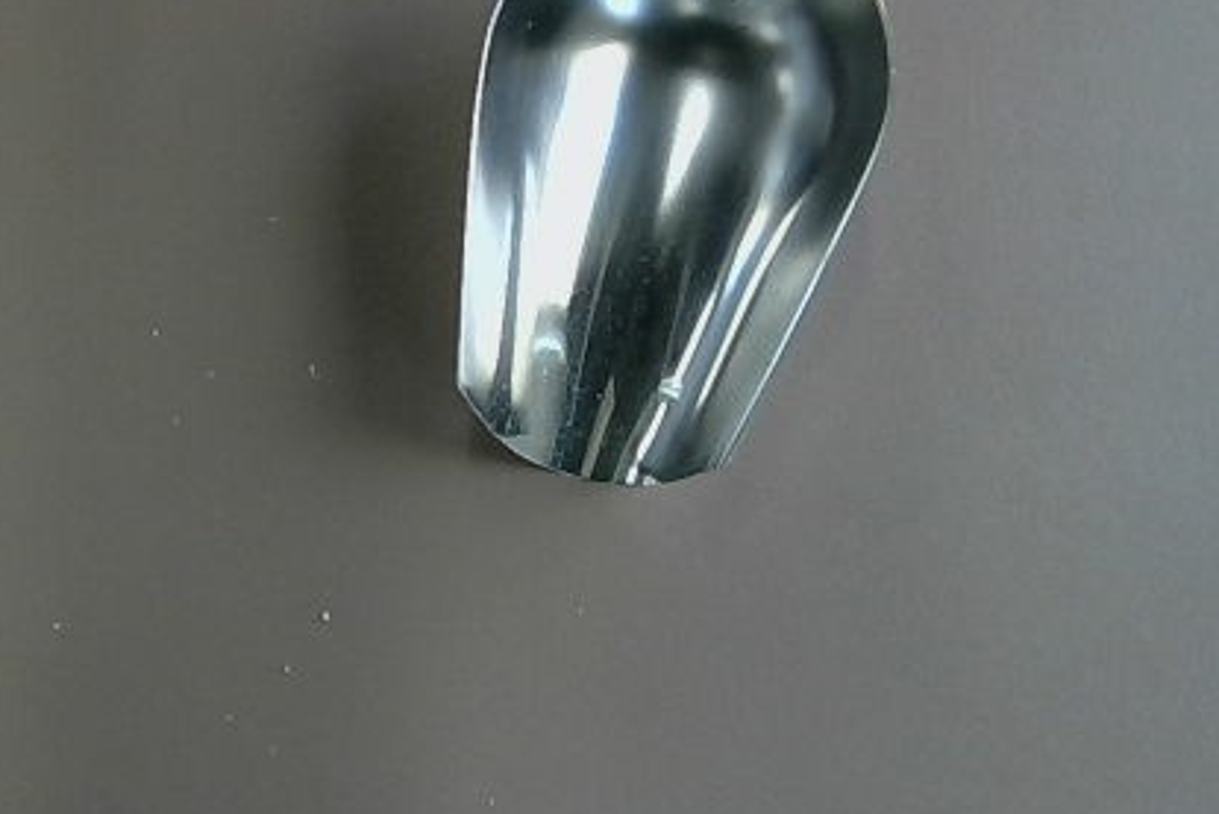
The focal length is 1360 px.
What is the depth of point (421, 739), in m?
0.343
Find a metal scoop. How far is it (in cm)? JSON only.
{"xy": [671, 180], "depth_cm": 33.8}
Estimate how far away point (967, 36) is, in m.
0.363
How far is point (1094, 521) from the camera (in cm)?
34.1
